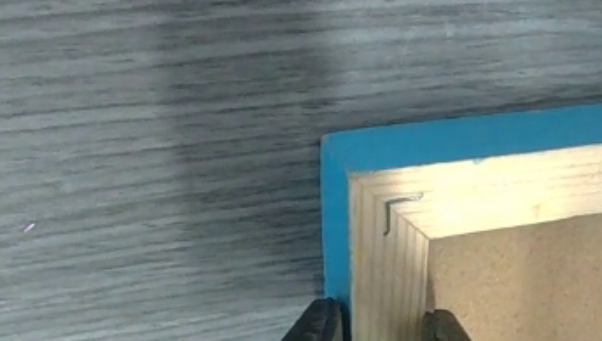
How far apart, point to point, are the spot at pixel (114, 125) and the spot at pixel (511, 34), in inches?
Roughly 2.9 in in a straight line.

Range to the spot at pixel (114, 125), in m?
About 0.134 m.

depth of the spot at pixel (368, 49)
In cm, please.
I'd estimate 13.8 cm.

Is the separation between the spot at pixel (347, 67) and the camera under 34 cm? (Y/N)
Y.

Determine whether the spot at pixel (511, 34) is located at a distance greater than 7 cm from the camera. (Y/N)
Y.

